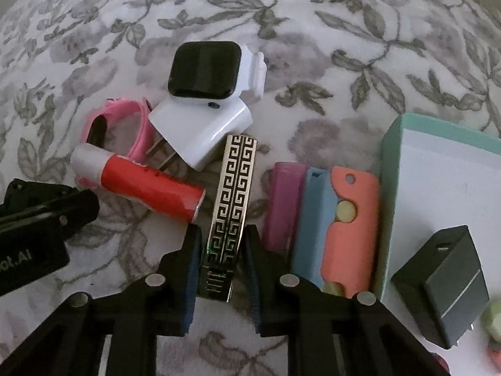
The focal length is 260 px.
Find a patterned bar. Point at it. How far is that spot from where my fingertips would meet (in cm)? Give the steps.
Where the fingertips would meet: pixel (220, 235), depth ≈ 12.9 cm
Patterned bar: pixel (229, 216), depth ≈ 11.3 cm
Ahead = object depth − fingertip depth = 11.3 − 12.9 = -1.6 cm
Right of the fingertips ≈ 0.4 cm
Down from the fingertips ≈ -1.3 cm
Total distance = √(ahead² + right² + down²) = √((-1.6)² + 0.4² + (-1.3)²) = 2.1 cm
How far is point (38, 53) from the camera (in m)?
0.25
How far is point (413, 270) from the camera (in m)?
0.09
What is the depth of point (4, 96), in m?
0.23
